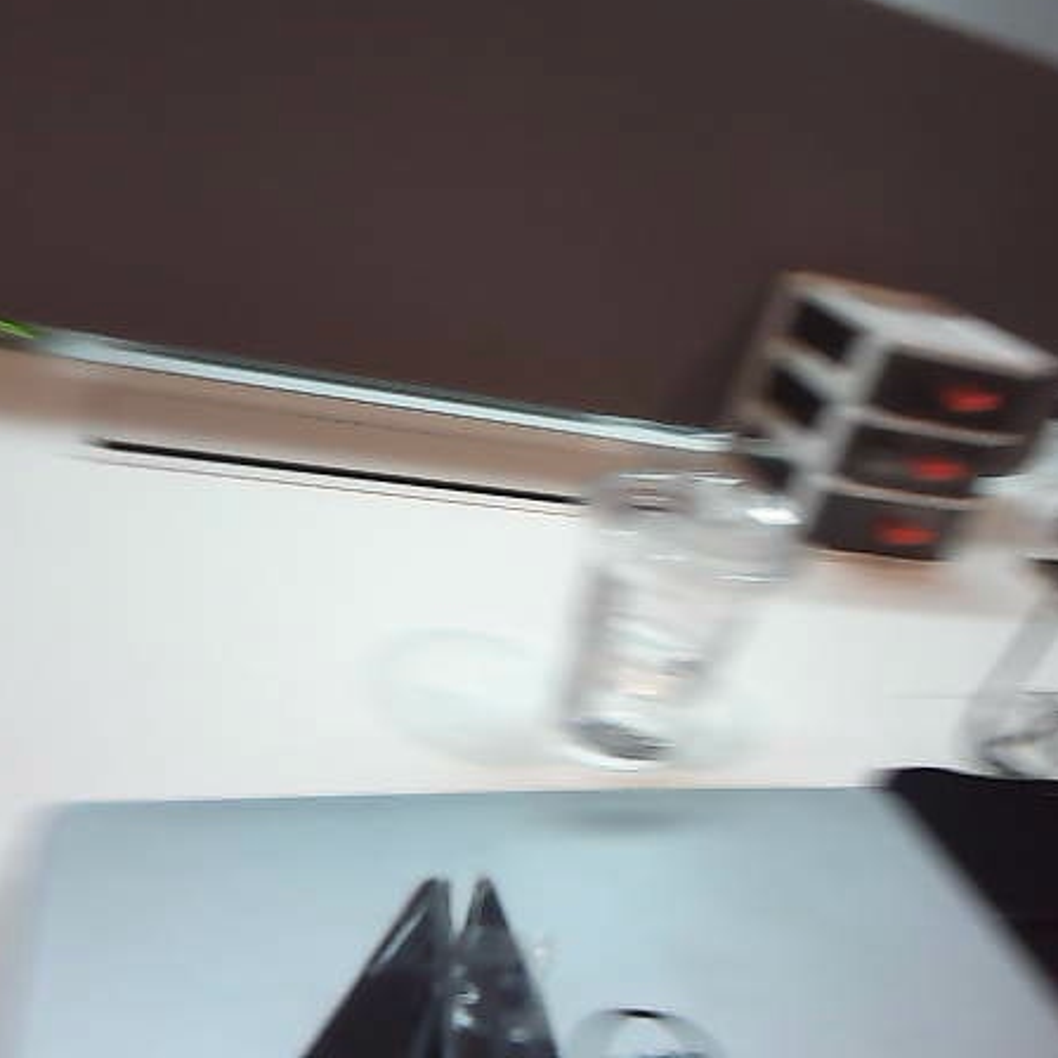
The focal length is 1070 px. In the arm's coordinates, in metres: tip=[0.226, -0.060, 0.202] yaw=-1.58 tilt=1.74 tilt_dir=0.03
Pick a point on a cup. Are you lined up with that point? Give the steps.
Cup: at (667, 615)
Where the gripper would land, going straight down: below the picture
Gap right in the picture ≈ 0.074 m
Gap up in the picture ≈ 0.296 m
Picture right, in the arm's axes = (cos(yaw), sin(yaw)) = (cos(-1.58), sin(-1.58)) = (-0.009, -1.000)
Picture up, in the arm's axes = (-sin(yaw), cos(yaw)) = (1.000, -0.009)
Move = gap right × picture right + gap up × picture up = 0.074 × (-0.009, -1.000) + 0.296 × (1.000, -0.009) = (0.295, -0.077) m
Goal = tip + move = (0.226, -0.060) + (0.295, -0.077) = (0.521, -0.137) m
Distance to move = √(0.295² + (-0.077)²) = 0.305 m
Lined up (within 0.02 m)? 0.305 ≥ 0.02, so no
